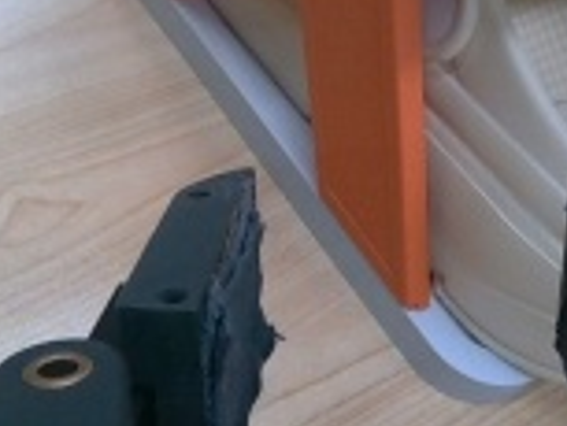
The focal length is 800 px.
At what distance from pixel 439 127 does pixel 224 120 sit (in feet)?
0.23

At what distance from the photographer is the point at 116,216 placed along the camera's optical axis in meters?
0.20

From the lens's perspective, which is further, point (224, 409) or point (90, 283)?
point (90, 283)

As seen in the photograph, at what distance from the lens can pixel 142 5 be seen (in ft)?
0.77

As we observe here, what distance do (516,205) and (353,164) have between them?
39 mm

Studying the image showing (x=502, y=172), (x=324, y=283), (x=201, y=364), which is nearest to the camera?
(x=201, y=364)

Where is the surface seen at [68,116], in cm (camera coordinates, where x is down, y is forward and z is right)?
(-2.4, 20.8, -5.4)

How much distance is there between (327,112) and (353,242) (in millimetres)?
33

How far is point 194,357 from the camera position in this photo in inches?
3.07

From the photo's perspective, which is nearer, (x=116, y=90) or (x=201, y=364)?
(x=201, y=364)

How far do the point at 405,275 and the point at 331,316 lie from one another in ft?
0.08

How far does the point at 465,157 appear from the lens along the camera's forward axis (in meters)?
0.17

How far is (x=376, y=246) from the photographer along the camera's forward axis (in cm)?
18.9

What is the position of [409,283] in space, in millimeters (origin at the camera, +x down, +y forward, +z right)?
(17, 187, 30)

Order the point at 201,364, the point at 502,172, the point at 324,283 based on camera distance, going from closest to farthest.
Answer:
the point at 201,364 < the point at 502,172 < the point at 324,283

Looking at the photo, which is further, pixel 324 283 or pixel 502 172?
pixel 324 283

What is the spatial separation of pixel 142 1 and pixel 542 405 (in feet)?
0.52

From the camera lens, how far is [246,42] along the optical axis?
0.22m

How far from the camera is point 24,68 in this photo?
21.2 centimetres

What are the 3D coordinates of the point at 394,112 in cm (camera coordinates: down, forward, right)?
(-2.1, 16.7, 2.3)

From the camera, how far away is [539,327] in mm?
175

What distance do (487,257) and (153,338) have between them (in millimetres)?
113

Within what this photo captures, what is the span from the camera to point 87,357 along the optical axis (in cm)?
7.5
